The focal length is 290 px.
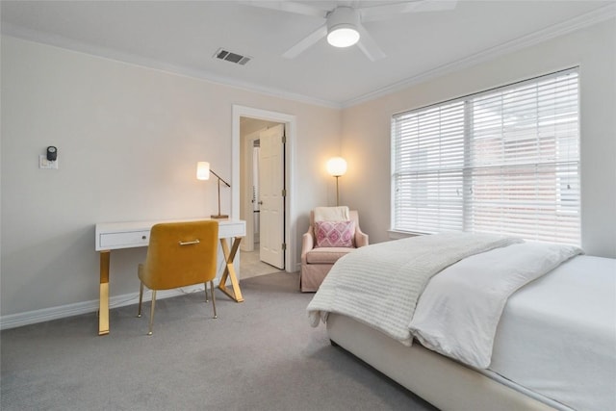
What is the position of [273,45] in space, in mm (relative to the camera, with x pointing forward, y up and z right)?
(2680, 1468, -314)

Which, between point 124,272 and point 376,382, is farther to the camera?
point 124,272

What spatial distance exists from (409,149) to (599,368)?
2959 mm

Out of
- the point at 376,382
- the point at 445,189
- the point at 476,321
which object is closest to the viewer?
the point at 476,321

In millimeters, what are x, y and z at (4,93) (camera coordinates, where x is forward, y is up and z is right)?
(2340, 896, -2436)

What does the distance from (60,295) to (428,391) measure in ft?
9.91

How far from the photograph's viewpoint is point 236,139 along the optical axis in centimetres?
353

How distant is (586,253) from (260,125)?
463 cm

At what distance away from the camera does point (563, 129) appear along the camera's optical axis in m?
2.42

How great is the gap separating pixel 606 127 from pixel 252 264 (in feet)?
13.7

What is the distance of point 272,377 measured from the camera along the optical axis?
1.73 meters

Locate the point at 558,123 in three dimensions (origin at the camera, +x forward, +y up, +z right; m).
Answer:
(2.45, 0.69, 2.10)

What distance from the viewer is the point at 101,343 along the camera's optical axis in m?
2.14

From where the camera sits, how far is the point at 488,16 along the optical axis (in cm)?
225

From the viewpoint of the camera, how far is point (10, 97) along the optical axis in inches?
92.9

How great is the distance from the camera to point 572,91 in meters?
2.37

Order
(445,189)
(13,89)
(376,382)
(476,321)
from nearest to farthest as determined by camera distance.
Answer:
(476,321), (376,382), (13,89), (445,189)

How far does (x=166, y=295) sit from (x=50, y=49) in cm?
248

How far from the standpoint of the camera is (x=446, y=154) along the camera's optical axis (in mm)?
3250

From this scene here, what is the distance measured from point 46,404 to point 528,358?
7.44 feet

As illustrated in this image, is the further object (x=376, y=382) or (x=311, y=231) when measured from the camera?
(x=311, y=231)

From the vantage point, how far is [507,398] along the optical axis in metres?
1.12

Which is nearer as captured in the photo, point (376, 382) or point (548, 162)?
point (376, 382)
